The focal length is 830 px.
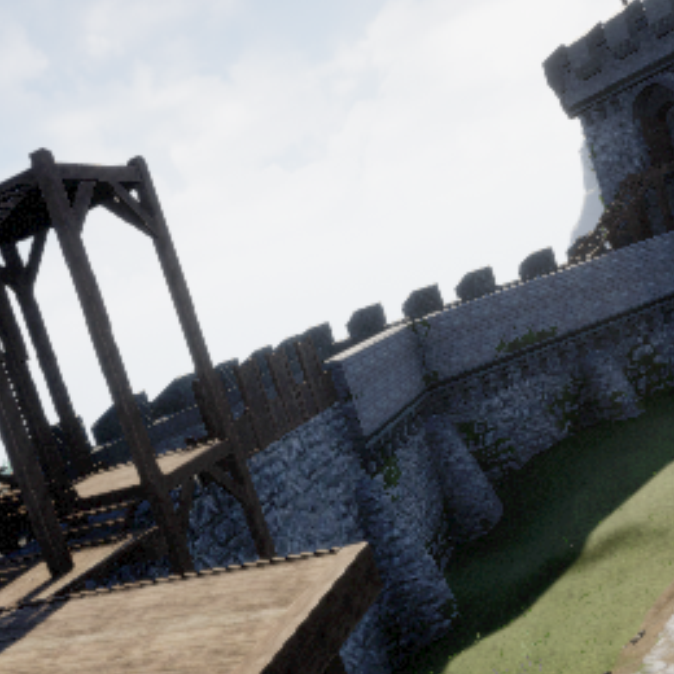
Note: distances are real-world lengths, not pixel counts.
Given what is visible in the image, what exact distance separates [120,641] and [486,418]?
2791 cm

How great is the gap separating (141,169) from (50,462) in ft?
20.2

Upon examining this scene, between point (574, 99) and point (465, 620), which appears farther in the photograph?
point (574, 99)

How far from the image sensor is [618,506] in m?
27.3

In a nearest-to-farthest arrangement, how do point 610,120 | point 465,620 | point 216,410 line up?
point 216,410, point 465,620, point 610,120

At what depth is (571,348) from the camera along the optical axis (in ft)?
120

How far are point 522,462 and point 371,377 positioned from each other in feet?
35.1

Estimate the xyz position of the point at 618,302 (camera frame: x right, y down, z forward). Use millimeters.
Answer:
(11972, -1310, 37242)

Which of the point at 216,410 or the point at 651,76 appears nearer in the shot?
the point at 216,410

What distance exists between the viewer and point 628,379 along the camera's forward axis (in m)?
37.8

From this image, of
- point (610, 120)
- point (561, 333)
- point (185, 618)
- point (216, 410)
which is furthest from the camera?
point (610, 120)

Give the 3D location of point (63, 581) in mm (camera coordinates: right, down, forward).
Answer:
(-4087, 3674, 11779)

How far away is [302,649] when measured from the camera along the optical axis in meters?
6.97

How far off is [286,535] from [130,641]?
41.7ft

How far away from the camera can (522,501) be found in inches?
1280

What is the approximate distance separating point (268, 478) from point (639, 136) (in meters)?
30.5

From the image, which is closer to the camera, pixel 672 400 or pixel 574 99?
pixel 672 400

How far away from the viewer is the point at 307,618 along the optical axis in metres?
7.20

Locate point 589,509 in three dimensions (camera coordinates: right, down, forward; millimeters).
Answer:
(8427, 5947, 28440)

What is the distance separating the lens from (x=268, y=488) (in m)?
20.3

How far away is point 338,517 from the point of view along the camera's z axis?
2357 cm

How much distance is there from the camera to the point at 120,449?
2100 cm

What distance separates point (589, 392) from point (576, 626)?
55.6 feet
